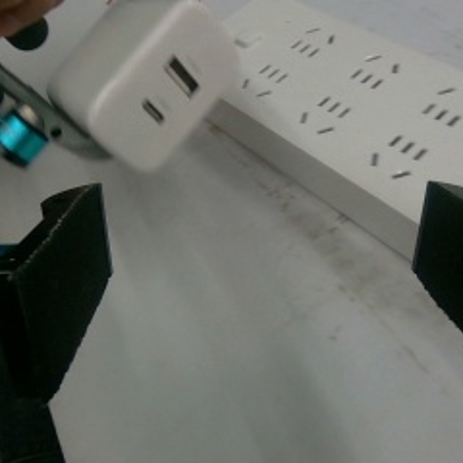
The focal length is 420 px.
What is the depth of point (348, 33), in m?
0.23
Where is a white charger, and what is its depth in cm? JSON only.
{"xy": [145, 74], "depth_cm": 12.3}
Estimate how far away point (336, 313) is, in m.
0.18
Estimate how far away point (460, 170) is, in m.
0.18
